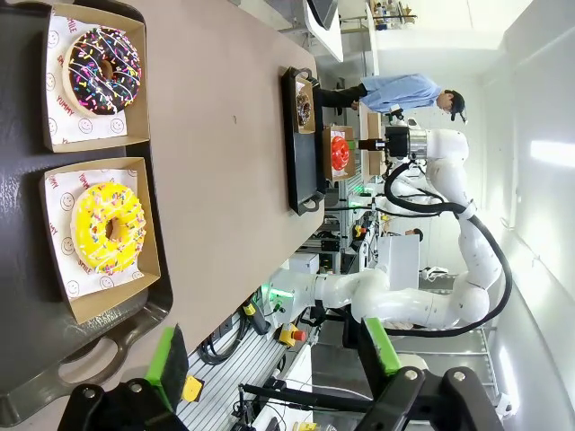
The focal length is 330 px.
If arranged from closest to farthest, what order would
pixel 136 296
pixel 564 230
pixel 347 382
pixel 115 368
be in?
pixel 115 368, pixel 136 296, pixel 564 230, pixel 347 382

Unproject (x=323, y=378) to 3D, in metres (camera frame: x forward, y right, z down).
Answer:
(3.878, 0.485, 2.078)

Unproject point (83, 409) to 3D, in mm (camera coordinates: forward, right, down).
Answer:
(68, -58, 54)

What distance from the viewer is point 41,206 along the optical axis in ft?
0.804

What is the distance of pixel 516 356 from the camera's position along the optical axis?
2692 mm

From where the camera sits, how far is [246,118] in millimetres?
611

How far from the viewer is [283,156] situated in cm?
79.1

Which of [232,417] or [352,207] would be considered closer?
[232,417]

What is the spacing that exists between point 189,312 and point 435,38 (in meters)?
4.324

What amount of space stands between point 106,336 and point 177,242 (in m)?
0.170

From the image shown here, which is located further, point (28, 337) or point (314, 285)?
point (314, 285)

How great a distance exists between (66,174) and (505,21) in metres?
4.588

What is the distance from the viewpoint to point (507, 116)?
318.2 cm

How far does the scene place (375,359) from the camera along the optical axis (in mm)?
100

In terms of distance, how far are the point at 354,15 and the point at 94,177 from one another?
424.0 cm

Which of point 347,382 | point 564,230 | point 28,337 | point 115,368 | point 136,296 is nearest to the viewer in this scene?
point 28,337

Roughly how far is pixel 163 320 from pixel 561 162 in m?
3.111

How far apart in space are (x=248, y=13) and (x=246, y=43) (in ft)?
0.253

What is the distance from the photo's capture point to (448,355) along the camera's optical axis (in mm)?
3667

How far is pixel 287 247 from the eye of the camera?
83.5 centimetres

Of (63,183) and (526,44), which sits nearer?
(63,183)

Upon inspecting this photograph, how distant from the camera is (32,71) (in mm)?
214

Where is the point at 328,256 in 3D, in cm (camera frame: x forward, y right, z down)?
(321.0, 41.6, 37.0)
